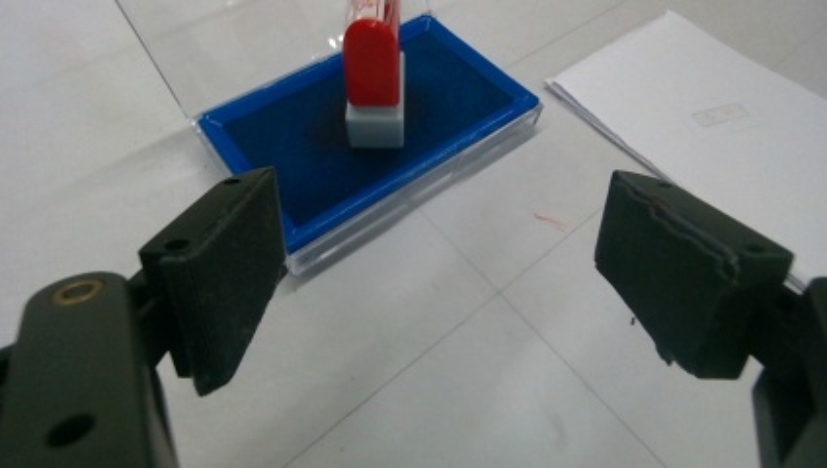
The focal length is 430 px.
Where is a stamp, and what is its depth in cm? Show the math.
Position in the image: (373, 82)
Endpoints: (344, 74), (404, 74)
Apparent size = 404 - 344 = 60 px
Actual size ~ 2.2 cm
Distance = focal length * actual size / apparent size = 430 * 2.2 / 60 = 15.8 cm
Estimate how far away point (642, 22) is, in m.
0.256
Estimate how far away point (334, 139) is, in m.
0.183
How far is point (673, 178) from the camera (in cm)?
19.1
